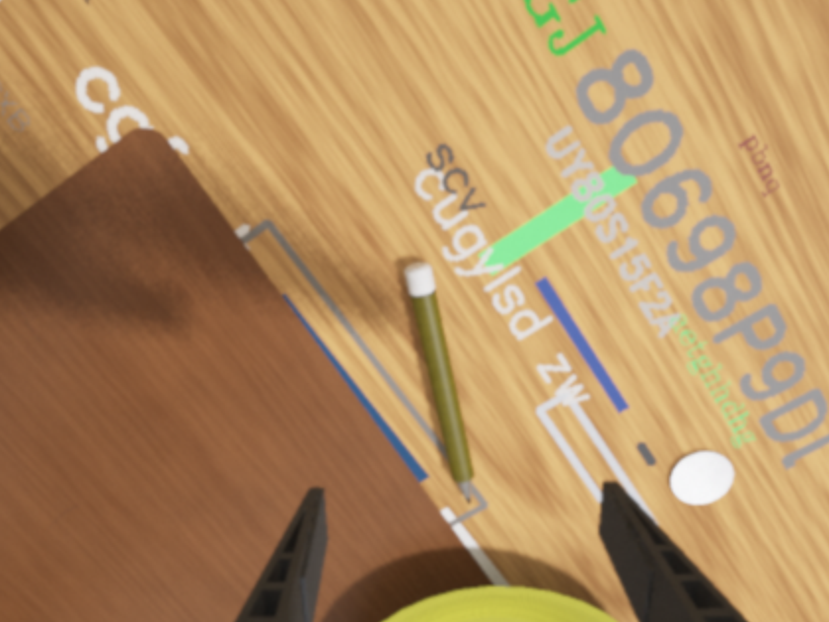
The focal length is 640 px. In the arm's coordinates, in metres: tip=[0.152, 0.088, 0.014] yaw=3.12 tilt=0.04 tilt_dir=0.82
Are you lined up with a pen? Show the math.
Pen: pixel (441, 374)
Where the gripper would land: (449, 373)
Offset right in the image ~ -0.003 m
Offset up in the image ~ 0.000 m
Image right, in the arm's axes = (cos(yaw), sin(yaw)) = (cos(3.12), sin(3.12)) = (-1.000, 0.022)
Image up, in the arm's axes = (-sin(yaw), cos(yaw)) = (-0.022, -1.000)
Move = offset right * image right + offset up * image up = -0.003 * (-1.000, 0.022) + 0.000 * (-0.022, -1.000) = (0.003, 0.000) m
New position = tip + move = (0.152, 0.088) + (0.003, 0.000) = (0.155, 0.088) m
Distance to move = sqrt(0.003**2 + 0.000**2) = 0.003 m
Lined up (within 0.02 m)? 0.003 < 0.02, so yes
